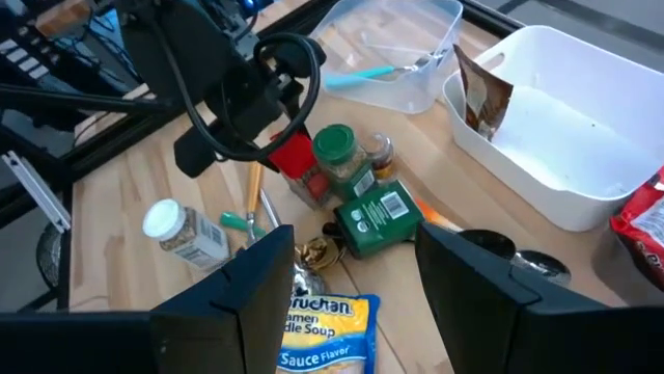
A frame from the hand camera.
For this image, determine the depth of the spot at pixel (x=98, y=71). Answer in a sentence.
In camera coordinates, the spot at pixel (x=98, y=71) has a depth of 1.567 meters.
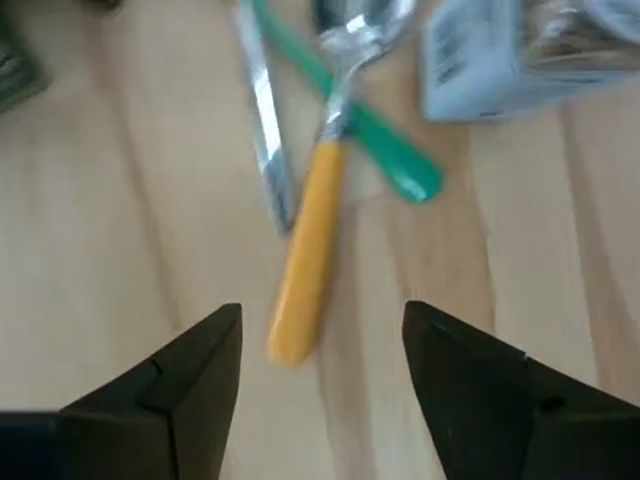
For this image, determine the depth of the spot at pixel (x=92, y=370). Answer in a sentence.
In camera coordinates, the spot at pixel (x=92, y=370) has a depth of 0.178 meters.
